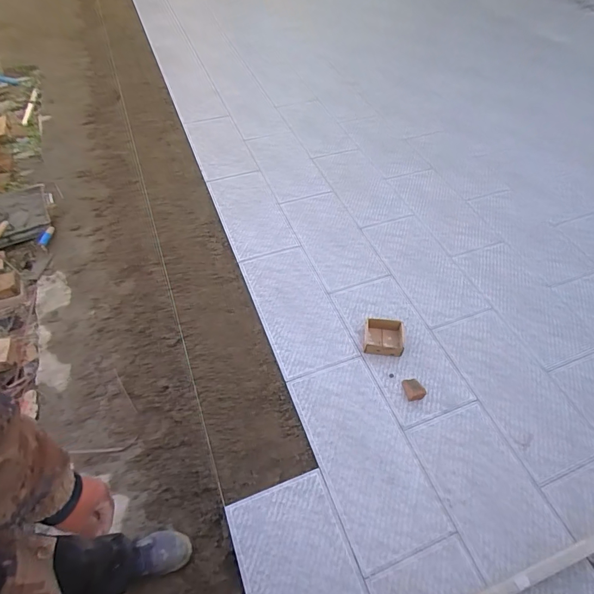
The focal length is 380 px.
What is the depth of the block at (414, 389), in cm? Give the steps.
Edge pixels: (403, 390), (426, 390)
Actual size: about 8.2 cm
Size in pixels = 426 - 403 = 23 px
Distance = focal length * actual size / size in pixels = 380 * 8.2 / 23 = 135.5 cm
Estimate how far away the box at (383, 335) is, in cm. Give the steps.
Edge pixels: (363, 337), (404, 337)
Actual size: about 15.7 cm
Size in pixels = 404 - 363 = 41 px
Distance = focal length * actual size / size in pixels = 380 * 15.7 / 41 = 145.5 cm
